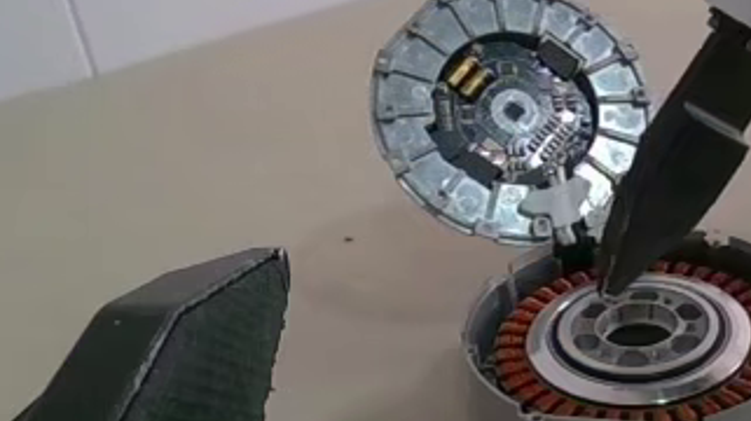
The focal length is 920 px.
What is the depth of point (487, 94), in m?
0.243
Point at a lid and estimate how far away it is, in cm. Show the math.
Pixel: (506, 104)
Opposite edges: (429, 207), (586, 13)
Size in pixels = √((586 - 429)² + (207 - 13)²) = 250 px
True size ≈ 6.6 cm
Distance from the camera = focal length × true size / size in pixels = 920 × 6.6 / 250 = 24.3 cm
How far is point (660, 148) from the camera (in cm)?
22.3
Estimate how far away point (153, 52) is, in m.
0.607
